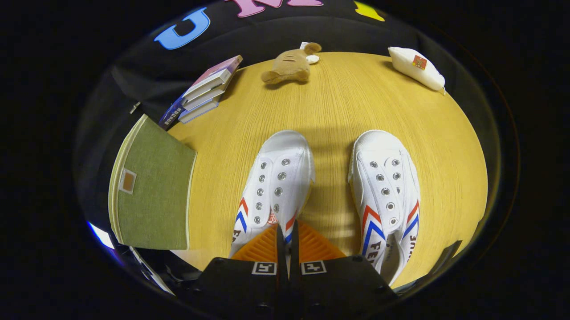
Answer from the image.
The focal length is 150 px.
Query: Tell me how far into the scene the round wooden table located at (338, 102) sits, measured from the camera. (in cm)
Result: 24.7 cm
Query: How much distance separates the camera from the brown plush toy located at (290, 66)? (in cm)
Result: 27.1 cm
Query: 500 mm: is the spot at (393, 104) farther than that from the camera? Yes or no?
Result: no
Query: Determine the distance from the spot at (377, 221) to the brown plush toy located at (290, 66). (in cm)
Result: 38.1 cm
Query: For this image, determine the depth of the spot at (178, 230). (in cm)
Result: 20.0 cm
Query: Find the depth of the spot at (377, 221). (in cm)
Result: 11.2 cm
